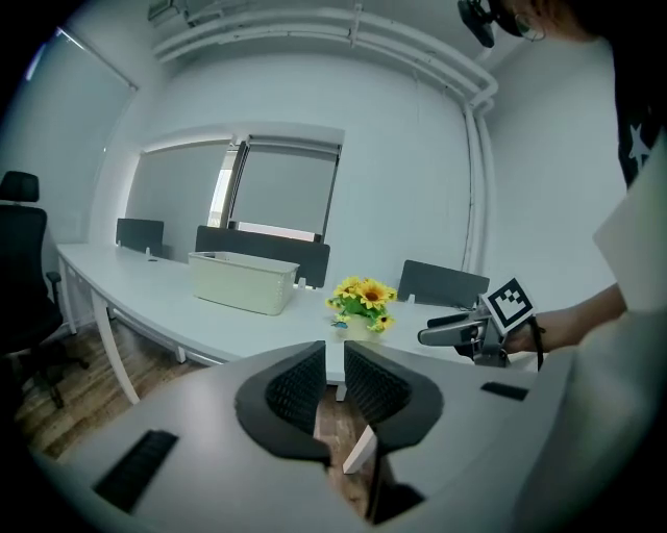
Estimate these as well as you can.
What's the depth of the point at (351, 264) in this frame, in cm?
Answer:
92.4 cm.
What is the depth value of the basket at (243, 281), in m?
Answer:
0.419 m.
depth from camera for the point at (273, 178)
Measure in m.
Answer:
0.994 m.
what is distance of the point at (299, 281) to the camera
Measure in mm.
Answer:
814 mm.
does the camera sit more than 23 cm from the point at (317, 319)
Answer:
Yes.
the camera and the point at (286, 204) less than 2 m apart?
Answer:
Yes.
